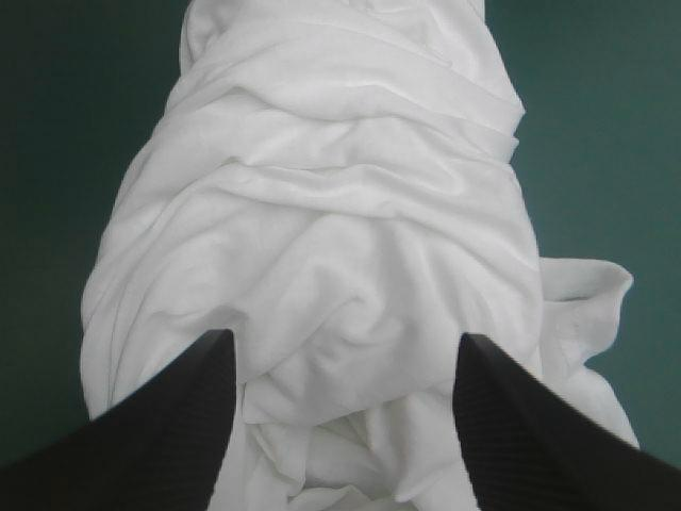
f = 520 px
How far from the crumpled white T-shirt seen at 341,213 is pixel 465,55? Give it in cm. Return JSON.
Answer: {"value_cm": 9.5}
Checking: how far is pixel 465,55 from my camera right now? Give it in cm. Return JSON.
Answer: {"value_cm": 23.4}
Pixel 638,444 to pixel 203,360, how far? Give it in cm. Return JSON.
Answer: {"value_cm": 18.6}
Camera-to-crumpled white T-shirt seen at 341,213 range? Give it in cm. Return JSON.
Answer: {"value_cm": 20.2}
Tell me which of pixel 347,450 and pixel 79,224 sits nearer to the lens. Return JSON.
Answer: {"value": "pixel 347,450"}
